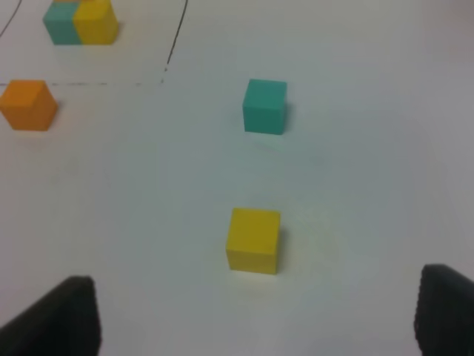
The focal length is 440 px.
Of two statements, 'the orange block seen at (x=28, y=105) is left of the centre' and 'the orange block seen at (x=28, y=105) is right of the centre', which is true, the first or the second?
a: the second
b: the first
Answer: b
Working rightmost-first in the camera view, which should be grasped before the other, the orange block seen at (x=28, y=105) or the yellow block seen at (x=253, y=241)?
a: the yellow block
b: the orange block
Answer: a
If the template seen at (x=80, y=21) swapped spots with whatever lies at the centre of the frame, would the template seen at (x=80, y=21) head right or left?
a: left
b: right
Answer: b
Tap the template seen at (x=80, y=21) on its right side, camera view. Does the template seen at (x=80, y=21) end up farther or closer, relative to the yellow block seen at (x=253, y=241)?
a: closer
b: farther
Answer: b
